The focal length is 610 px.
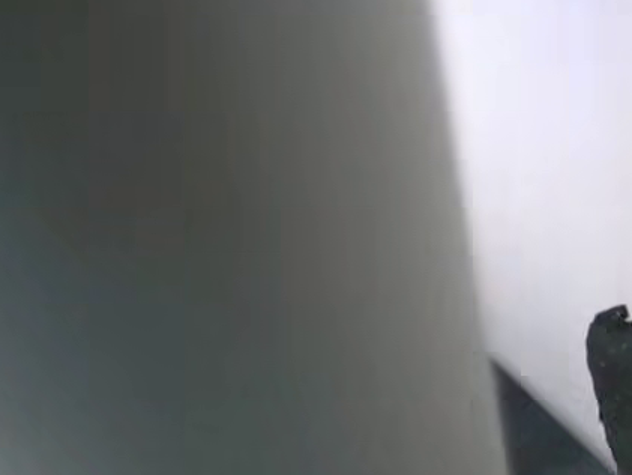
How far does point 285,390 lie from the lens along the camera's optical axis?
0.07 meters

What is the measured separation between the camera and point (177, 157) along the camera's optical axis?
0.06 meters

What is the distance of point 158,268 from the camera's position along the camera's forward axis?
65 mm

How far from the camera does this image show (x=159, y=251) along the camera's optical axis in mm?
65

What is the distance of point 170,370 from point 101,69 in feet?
0.10

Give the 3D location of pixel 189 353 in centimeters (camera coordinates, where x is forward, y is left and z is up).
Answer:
(6.9, 1.4, -1.3)

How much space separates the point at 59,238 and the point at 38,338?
0.01m

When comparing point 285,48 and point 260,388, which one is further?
point 285,48

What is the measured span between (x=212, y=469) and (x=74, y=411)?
0.66 inches

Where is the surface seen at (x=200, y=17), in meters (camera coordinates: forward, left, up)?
(0.070, 0.012, 0.024)

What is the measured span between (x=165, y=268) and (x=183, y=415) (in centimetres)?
1.8

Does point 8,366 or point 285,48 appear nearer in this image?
point 8,366

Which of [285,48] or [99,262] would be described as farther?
[285,48]

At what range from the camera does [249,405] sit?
2.83 inches

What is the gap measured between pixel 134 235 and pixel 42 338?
0.051ft

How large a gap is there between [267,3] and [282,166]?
1.28 inches

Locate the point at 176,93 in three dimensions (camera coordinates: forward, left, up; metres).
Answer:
(0.063, 0.014, 0.014)

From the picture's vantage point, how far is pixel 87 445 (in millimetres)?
71

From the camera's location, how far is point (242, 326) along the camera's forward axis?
7.0cm

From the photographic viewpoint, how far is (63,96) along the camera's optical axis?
60 mm

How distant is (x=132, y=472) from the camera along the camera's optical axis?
7.1cm
